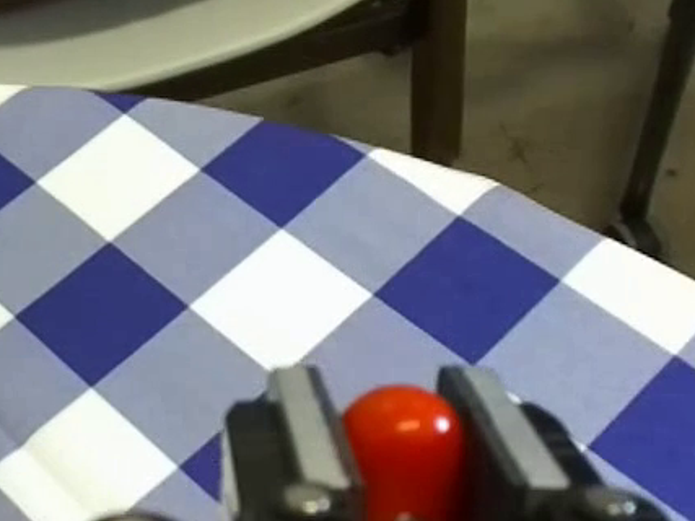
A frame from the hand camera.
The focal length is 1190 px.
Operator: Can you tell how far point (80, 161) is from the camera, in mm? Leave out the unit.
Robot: 452
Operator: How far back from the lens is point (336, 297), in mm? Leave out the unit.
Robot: 410
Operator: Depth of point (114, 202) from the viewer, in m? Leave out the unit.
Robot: 0.438
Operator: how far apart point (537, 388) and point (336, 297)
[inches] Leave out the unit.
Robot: 2.9
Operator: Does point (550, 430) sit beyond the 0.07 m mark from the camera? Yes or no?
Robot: Yes.
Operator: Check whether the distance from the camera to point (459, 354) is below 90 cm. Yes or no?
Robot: Yes.
